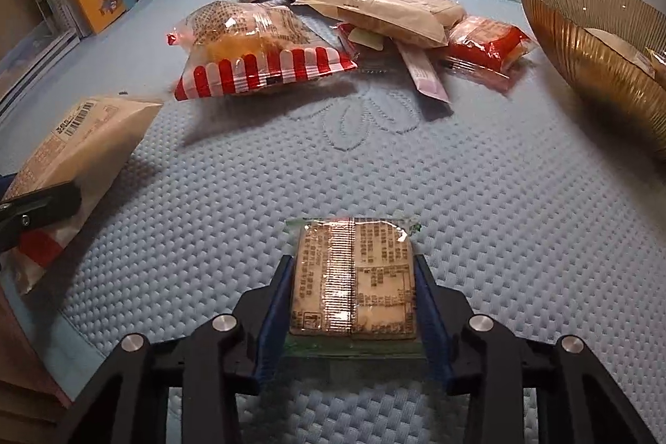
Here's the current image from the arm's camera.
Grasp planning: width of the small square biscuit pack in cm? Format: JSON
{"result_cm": 4.2}
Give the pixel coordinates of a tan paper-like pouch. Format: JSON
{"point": [382, 8]}
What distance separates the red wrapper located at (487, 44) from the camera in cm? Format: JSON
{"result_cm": 18.6}
